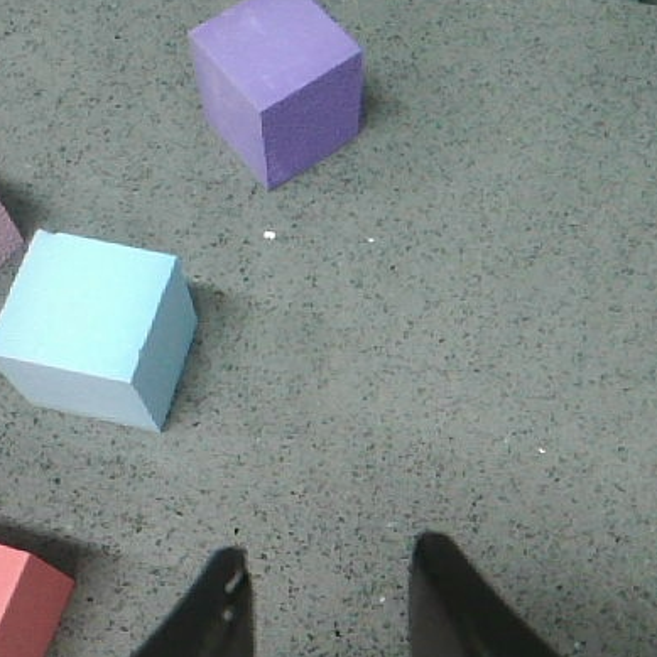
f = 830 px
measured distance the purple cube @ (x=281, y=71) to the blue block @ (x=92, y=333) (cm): 15.3
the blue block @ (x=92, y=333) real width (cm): 8.1
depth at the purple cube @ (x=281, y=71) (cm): 38.6
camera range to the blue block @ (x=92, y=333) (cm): 33.1
